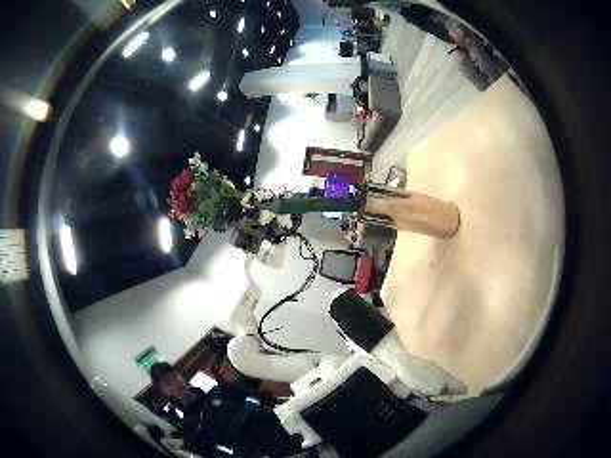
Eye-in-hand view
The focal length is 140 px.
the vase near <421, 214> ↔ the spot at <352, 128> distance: 15.8 feet
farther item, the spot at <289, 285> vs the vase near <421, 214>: the spot at <289, 285>
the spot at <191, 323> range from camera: 4.3 feet
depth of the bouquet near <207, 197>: 1.0 feet
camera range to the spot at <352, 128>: 12.5 feet
